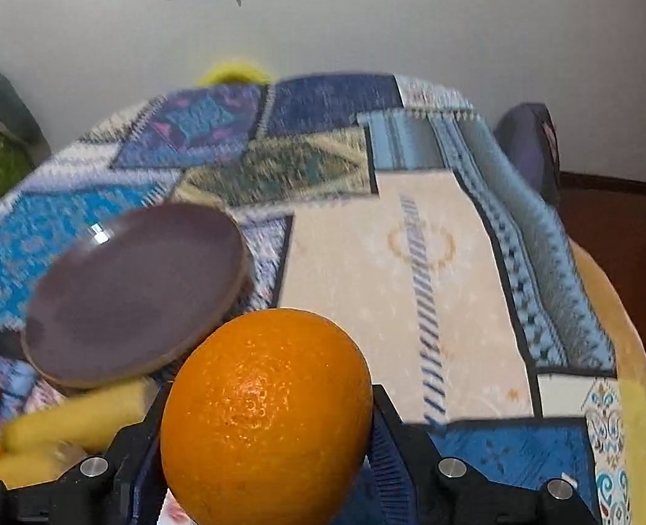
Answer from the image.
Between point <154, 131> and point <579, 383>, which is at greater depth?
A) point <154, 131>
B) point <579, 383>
A
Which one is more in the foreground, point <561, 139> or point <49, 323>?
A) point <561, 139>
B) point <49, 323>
B
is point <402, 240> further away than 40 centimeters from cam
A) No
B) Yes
A
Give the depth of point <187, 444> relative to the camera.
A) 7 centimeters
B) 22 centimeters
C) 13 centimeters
A
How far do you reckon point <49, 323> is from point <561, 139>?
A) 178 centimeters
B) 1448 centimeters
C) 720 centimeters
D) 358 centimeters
A
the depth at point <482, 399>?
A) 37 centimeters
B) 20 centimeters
B
